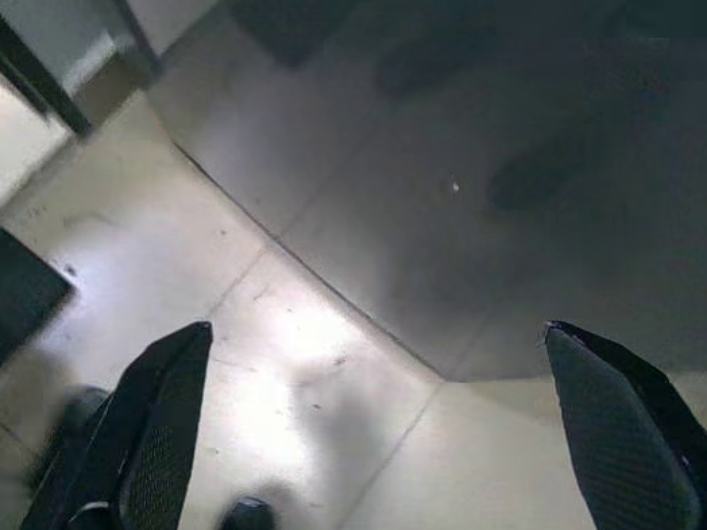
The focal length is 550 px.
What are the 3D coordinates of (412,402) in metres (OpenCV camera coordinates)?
(0.074, 0.175, 0.702)

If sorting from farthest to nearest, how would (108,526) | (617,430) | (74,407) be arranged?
(74,407), (617,430), (108,526)

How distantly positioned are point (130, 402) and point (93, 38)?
689 millimetres

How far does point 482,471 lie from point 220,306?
1.280 feet

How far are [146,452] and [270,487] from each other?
0.634m

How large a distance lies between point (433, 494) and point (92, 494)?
0.677 meters

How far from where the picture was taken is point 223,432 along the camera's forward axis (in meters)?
0.663

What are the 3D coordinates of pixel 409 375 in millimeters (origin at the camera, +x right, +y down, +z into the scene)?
(71, 142, 710)

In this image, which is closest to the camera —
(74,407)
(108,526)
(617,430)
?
(108,526)

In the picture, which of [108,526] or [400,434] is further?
[400,434]

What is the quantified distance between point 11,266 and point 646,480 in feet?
2.504

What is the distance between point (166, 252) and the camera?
709 mm

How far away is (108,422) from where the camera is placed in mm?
75

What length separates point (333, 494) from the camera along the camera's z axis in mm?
663

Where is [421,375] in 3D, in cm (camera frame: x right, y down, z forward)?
(8.7, 14.2, 71.2)

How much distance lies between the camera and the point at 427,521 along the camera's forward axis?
2.197 ft

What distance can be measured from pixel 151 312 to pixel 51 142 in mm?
262

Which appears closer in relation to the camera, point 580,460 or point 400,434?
point 580,460

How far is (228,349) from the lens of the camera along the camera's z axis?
2.259 ft

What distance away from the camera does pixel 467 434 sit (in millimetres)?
701

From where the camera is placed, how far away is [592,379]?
9.5cm

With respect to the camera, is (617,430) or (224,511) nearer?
(617,430)

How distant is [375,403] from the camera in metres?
0.696
